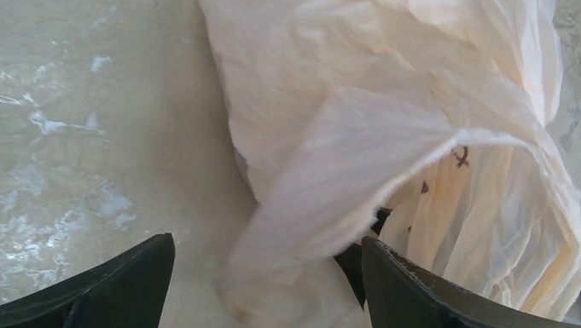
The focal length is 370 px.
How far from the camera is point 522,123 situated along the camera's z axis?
175 mm

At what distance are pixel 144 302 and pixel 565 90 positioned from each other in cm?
53.0

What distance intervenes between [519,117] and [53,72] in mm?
256

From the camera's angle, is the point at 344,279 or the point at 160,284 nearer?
the point at 160,284

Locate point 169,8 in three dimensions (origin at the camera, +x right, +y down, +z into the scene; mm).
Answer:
(-79, -101, 242)

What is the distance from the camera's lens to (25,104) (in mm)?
213

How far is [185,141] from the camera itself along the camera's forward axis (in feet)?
0.845

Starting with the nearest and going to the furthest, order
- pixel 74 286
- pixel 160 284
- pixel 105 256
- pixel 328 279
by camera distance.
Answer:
pixel 74 286 → pixel 160 284 → pixel 105 256 → pixel 328 279

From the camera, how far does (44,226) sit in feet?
0.737

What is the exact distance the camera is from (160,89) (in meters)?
0.246

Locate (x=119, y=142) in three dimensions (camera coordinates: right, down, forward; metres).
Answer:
(-0.112, -0.014, 0.238)

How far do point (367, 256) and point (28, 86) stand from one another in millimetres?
213

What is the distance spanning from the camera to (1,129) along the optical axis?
0.687 feet

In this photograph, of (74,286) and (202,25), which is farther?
(202,25)

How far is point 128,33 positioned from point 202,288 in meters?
0.187

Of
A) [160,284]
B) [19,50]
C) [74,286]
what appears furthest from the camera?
[19,50]

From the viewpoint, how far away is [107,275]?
9.5cm

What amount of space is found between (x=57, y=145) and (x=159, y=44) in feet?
0.296

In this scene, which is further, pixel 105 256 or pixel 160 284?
pixel 105 256

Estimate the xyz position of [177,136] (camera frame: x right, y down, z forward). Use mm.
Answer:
(-79, -19, 254)

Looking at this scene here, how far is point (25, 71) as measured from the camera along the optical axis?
211 millimetres

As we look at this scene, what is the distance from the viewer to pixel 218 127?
10.51 inches

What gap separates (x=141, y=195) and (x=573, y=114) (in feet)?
1.709
